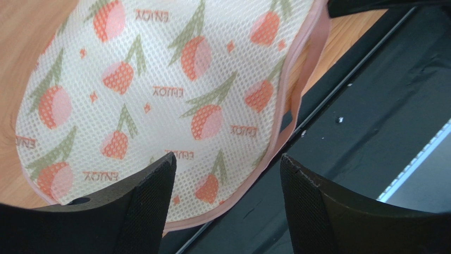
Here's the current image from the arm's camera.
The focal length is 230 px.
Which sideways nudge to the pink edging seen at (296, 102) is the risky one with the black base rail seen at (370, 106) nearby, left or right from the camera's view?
right
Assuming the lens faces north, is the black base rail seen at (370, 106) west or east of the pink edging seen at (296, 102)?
east
